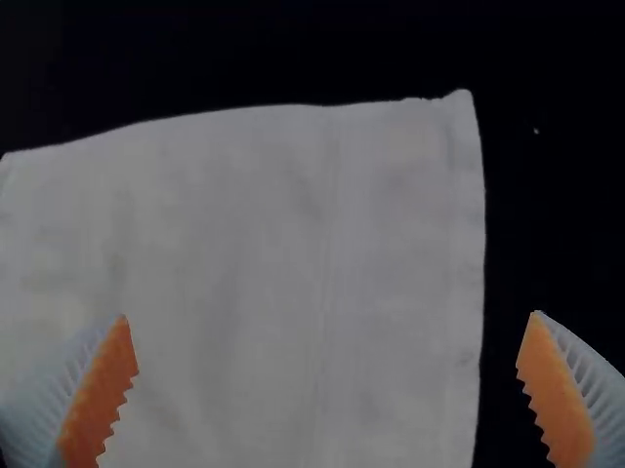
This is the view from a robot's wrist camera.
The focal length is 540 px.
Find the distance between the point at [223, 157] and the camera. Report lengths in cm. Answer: About 34.5 centimetres
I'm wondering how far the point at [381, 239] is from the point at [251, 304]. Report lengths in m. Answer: About 0.082 metres
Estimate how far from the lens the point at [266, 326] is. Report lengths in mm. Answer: About 298 millimetres
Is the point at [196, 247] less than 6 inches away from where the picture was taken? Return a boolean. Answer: False
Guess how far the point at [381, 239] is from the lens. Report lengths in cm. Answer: About 29.1 centimetres
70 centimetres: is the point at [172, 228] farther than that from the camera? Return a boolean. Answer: False
